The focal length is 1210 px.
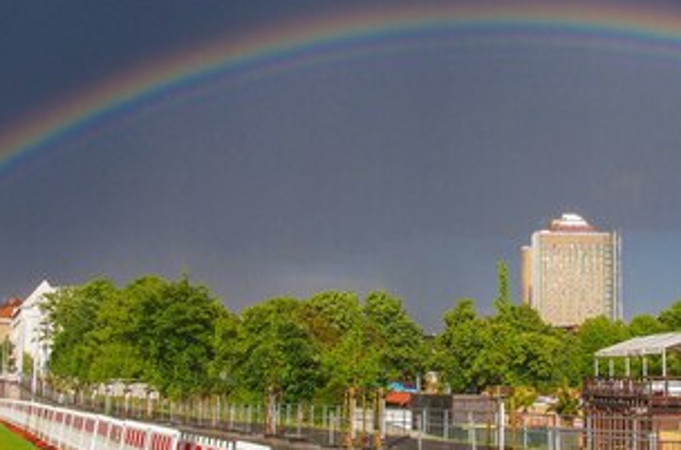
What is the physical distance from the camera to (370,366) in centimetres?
5074

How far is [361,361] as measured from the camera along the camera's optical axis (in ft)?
167

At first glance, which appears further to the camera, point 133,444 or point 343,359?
point 343,359

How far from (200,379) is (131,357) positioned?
5029mm

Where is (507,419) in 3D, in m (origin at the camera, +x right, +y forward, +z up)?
(6.52, 47.27, -7.59)

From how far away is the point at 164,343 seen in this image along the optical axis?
7261cm

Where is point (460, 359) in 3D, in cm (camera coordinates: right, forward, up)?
(473, 4767, -528)

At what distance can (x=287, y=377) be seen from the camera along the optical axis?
6152 centimetres

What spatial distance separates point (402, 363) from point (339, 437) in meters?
5.43

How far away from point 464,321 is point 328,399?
29.5m

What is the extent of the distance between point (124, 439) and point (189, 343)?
157 feet

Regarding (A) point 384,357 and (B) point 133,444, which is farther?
(A) point 384,357

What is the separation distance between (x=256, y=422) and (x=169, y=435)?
49759mm

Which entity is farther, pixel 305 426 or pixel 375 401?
pixel 305 426

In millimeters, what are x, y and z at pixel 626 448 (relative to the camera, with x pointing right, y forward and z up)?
(11096, 46805, -8710)

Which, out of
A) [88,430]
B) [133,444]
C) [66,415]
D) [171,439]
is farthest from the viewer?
[66,415]

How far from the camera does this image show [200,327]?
72632 mm

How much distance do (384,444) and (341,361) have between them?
3.95m

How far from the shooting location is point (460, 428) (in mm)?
58071

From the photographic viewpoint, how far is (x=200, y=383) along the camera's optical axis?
73.0 m

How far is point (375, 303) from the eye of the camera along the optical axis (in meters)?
75.6

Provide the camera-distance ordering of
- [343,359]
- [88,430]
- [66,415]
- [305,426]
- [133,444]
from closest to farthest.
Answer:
[133,444]
[88,430]
[66,415]
[343,359]
[305,426]

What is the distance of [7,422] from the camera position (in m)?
64.1
